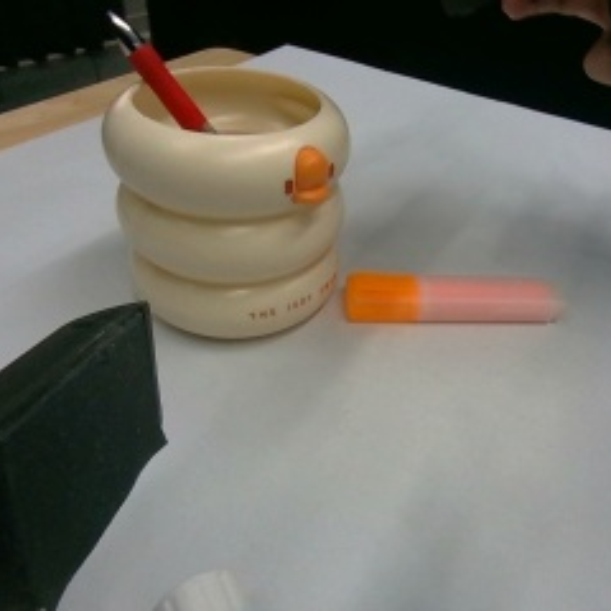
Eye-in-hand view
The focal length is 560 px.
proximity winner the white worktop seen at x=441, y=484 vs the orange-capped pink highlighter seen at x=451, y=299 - the white worktop
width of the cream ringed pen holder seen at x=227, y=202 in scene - 10cm
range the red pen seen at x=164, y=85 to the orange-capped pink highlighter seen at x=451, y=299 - 16cm
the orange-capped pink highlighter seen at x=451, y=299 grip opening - 2cm
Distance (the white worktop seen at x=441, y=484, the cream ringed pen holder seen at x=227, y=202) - 14cm
